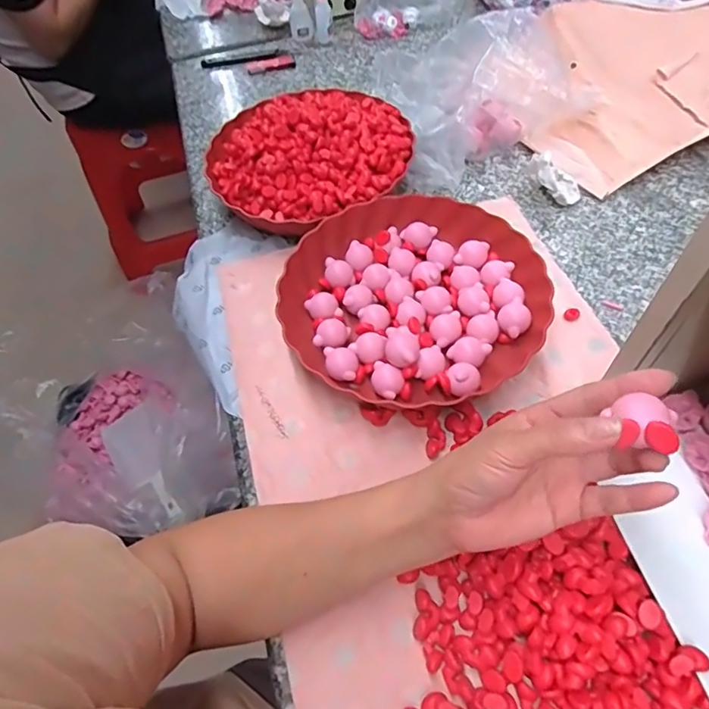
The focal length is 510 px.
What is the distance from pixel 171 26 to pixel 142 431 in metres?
0.73

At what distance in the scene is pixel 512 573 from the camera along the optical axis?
1.114 feet

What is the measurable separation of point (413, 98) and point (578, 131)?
20.6 cm

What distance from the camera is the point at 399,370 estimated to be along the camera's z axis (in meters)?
0.44

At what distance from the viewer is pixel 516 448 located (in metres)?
0.28

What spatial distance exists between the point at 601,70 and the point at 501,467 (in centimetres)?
63.4

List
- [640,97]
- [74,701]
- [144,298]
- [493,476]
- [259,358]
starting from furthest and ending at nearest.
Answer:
1. [144,298]
2. [640,97]
3. [259,358]
4. [493,476]
5. [74,701]

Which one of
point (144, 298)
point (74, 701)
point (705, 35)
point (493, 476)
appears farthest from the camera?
point (144, 298)

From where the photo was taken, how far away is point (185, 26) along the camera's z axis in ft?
2.79

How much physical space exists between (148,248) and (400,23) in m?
0.98

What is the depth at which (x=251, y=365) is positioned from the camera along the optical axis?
483mm

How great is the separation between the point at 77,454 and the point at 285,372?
0.85 metres

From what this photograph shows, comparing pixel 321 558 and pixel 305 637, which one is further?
pixel 305 637

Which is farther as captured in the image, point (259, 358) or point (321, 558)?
point (259, 358)

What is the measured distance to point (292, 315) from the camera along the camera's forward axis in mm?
481

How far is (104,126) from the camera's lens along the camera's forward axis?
3.716ft

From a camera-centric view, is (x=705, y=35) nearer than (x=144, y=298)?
Yes

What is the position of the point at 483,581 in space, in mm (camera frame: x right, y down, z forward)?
(91, 160, 357)

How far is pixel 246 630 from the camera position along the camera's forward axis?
0.34 m

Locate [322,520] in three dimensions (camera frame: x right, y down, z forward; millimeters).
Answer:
(-21, 110, 337)

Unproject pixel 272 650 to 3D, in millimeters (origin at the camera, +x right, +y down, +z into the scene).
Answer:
(-58, 208, 357)

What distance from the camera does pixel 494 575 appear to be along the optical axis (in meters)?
0.35

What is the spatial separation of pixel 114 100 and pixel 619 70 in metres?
0.98
